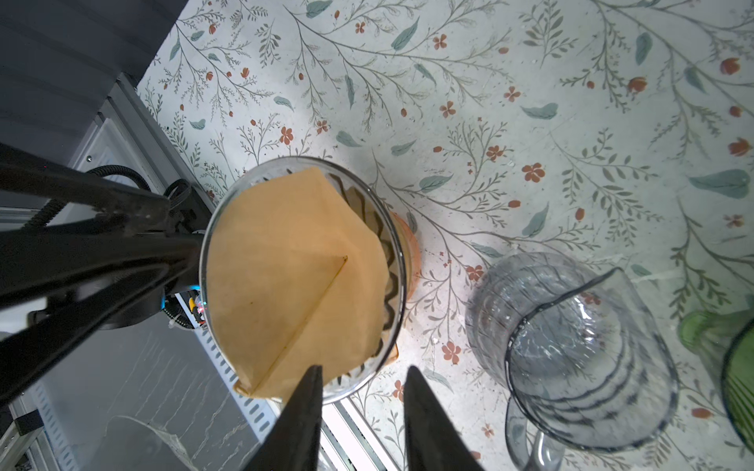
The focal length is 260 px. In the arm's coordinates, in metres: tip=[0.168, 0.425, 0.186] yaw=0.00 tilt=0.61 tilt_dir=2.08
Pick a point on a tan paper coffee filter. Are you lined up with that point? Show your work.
Tan paper coffee filter: pixel (297, 267)
Where the gripper would land if lowered vertically: (375, 358)
Offset right in the image ≈ -0.060 m
Offset up in the image ≈ 0.032 m
Image right, in the arm's axes = (cos(yaw), sin(yaw)) = (cos(0.00), sin(0.00)) = (1.000, 0.000)
Image up, in the arm's axes = (-sin(yaw), cos(yaw)) = (0.000, 1.000)
Move = offset right × image right + offset up × image up = -0.060 × (1.000, 0.000) + 0.032 × (0.000, 1.000) = (-0.060, 0.032) m
Target = tip + move = (0.168, 0.425) + (-0.060, 0.032) = (0.108, 0.457) m
Distance to move = √((-0.060)² + 0.032²) = 0.068 m
Lined up (within 0.02 m)? 0.068 ≥ 0.02, so no
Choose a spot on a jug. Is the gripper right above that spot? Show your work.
Jug: pixel (566, 340)
Where the gripper would land if lowered vertically: (375, 358)
Offset right in the image ≈ 0.123 m
Offset up in the image ≈ -0.031 m, ignoring height (the point only appears above the landing spot because of the viewpoint)
Image right, in the arm's axes = (cos(yaw), sin(yaw)) = (cos(0.00), sin(0.00)) = (1.000, 0.000)
Image up, in the arm's axes = (-sin(yaw), cos(yaw)) = (0.000, 1.000)
Move = offset right × image right + offset up × image up = 0.123 × (1.000, 0.000) + (-0.031) × (0.000, 1.000) = (0.123, -0.031) m
Target = tip + move = (0.168, 0.425) + (0.123, -0.031) = (0.291, 0.394) m
Distance to move = √(0.123² + (-0.031)²) = 0.127 m
Lined up (within 0.02 m)? 0.127 ≥ 0.02, so no
